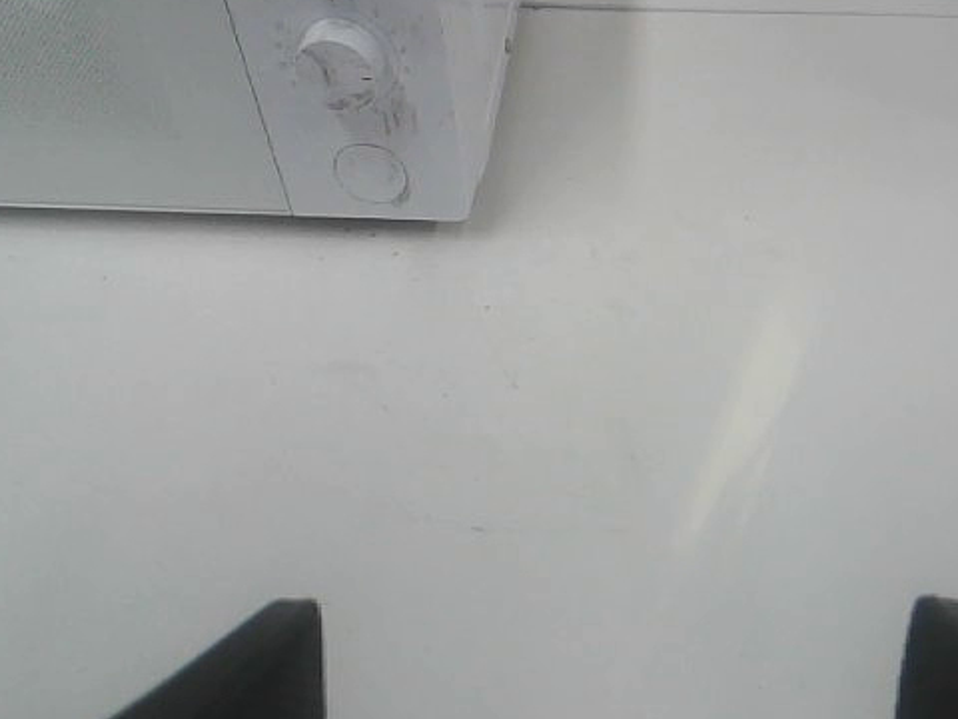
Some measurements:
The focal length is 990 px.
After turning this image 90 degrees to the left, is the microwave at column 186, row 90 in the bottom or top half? bottom
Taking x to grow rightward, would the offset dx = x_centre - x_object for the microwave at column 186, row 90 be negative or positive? positive
